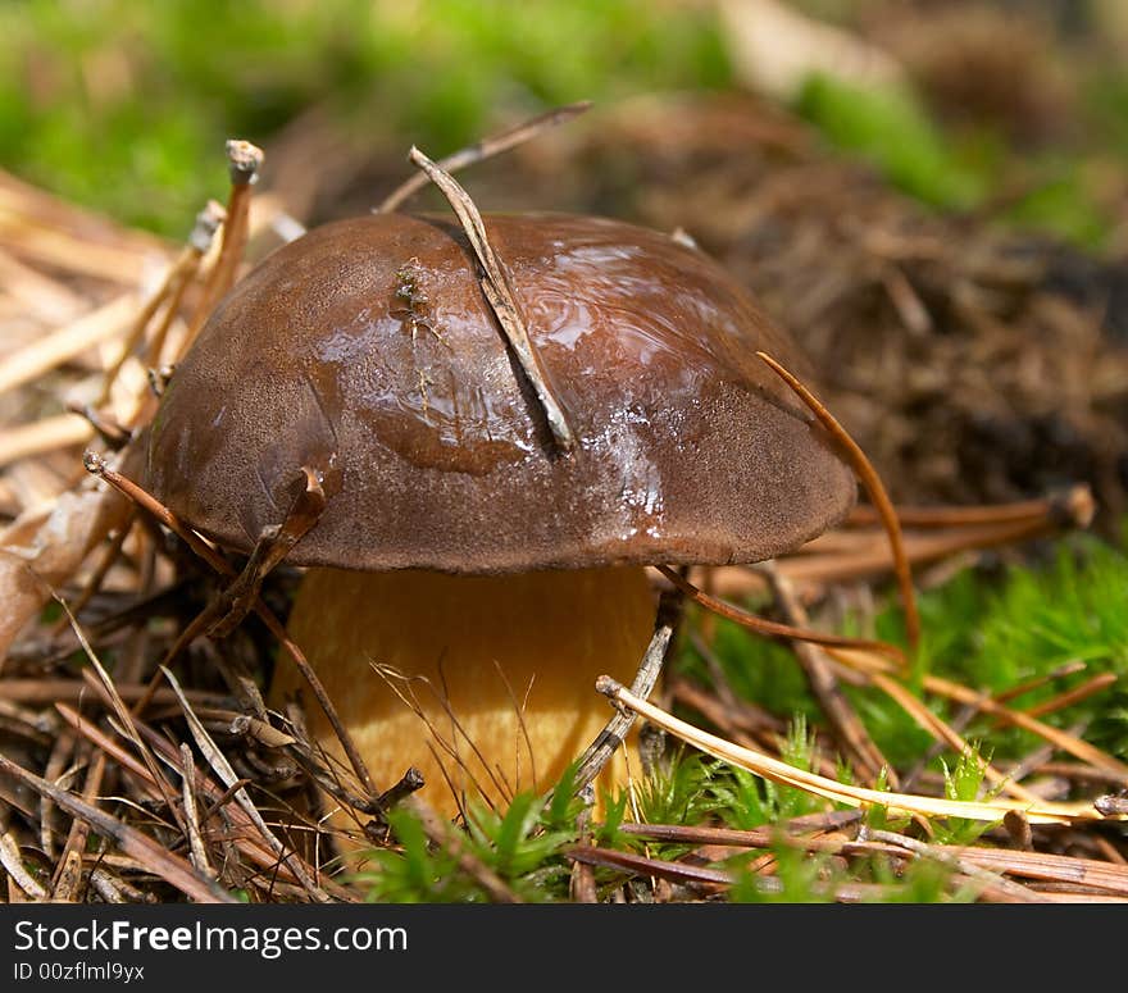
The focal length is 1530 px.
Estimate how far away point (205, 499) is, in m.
0.154
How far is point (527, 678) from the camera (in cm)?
17.1
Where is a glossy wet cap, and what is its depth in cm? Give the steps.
Pixel: (469, 414)
Endpoints: (172, 388), (823, 434)
Span in pixels = √((823 − 172)² + (434 − 388)²) = 653 px
Real span ≈ 6.5 cm
Distance from the camera = focal length × real span ÷ span in pixels = 1530 × 6.5 ÷ 653 = 15.2 cm
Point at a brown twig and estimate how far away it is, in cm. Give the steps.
Pixel: (259, 606)
Endpoints: (92, 452), (377, 793)
Span in pixels = √((377 − 92)² + (793 − 452)²) = 444 px
Real span ≈ 4.7 cm
Distance from the camera = focal length × real span ÷ span in pixels = 1530 × 4.7 ÷ 444 = 16.2 cm
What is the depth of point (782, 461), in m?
0.159
